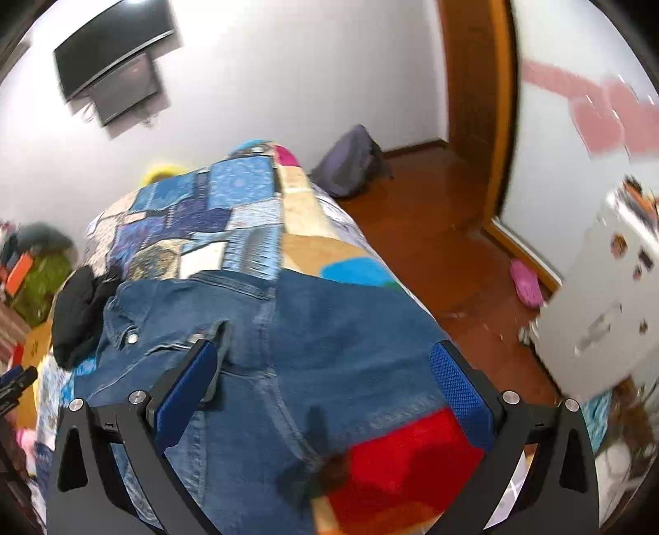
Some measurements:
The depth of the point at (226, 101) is 112.1cm.
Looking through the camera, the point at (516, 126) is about 63.1cm away.
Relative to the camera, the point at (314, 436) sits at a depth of 16.6cm.
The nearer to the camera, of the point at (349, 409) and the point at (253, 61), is the point at (349, 409).
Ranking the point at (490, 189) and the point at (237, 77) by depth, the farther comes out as the point at (237, 77).
